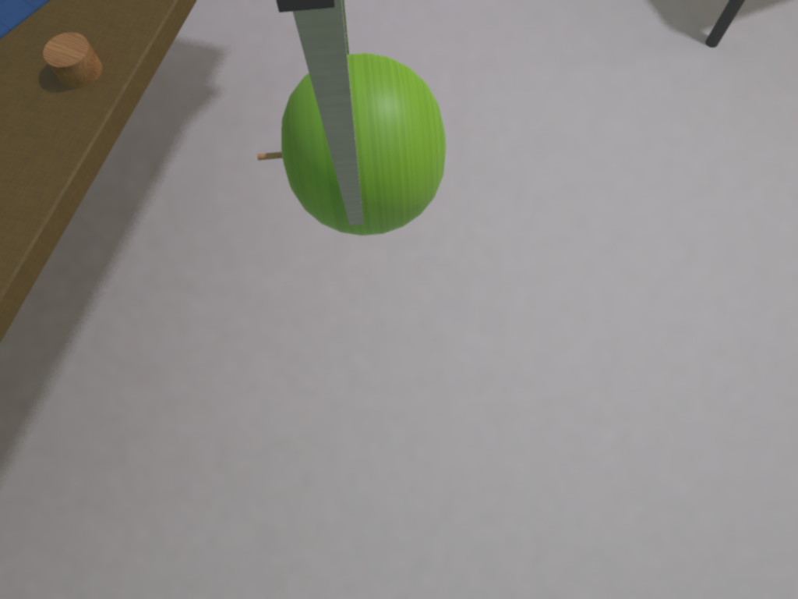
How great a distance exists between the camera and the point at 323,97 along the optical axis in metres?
0.154

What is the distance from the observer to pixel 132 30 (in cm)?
61.0

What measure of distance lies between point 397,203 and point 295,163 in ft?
0.127

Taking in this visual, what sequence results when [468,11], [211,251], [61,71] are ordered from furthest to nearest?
[468,11] > [211,251] > [61,71]

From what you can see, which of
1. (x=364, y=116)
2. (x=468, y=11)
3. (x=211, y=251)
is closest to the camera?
(x=364, y=116)

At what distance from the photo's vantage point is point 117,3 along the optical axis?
623mm

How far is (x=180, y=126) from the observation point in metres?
1.316

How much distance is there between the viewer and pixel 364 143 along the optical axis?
0.210m

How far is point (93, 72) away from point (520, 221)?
2.724 ft

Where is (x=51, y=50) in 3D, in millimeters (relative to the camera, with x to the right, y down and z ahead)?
(-317, -228, 565)

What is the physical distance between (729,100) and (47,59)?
1.298 m

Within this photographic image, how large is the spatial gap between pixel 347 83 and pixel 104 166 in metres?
1.296

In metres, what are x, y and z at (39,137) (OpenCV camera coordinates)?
(-0.327, -0.147, 0.562)

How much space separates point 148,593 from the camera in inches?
38.41

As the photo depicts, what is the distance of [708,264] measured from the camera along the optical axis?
1181 millimetres

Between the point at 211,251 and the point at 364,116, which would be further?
the point at 211,251

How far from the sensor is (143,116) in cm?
132.7

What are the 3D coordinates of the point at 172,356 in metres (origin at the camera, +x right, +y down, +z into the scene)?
(-0.411, 0.104, 1.123)

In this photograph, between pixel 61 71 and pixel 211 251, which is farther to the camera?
pixel 211 251

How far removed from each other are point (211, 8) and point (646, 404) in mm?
1277

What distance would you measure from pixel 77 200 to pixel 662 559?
0.970 m

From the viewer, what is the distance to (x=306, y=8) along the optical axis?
10.3 cm

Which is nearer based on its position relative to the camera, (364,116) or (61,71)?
(364,116)
